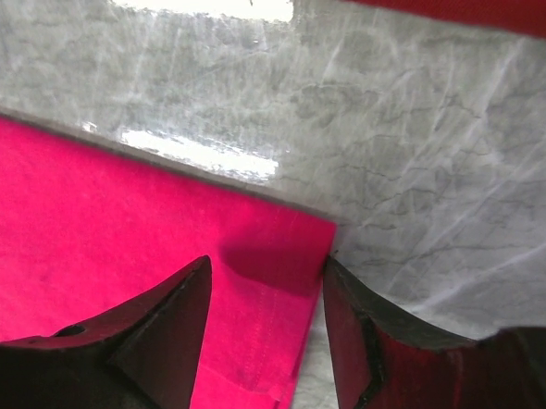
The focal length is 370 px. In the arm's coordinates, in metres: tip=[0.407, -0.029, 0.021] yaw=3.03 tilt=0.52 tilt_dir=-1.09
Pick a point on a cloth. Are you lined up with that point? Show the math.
Cloth: pixel (82, 227)
Spot straight below the gripper: (270, 257)
Offset right in the image ≈ -0.099 m
Offset up in the image ≈ 0.000 m
Image right, in the arm's axes = (cos(yaw), sin(yaw)) = (cos(3.03), sin(3.03)) = (-0.994, 0.111)
Image up, in the arm's axes = (-sin(yaw), cos(yaw)) = (-0.111, -0.994)
Move = offset right * image right + offset up * image up = -0.099 * (-0.994, 0.111) + 0.000 * (-0.111, -0.994) = (0.098, -0.011) m
Target = tip + move = (0.407, -0.029) + (0.098, -0.011) = (0.505, -0.040) m
Distance to move = sqrt(0.098^2 + (-0.011)^2) = 0.099 m
Lined up (within 0.02 m)? 0.099 >= 0.02, so no
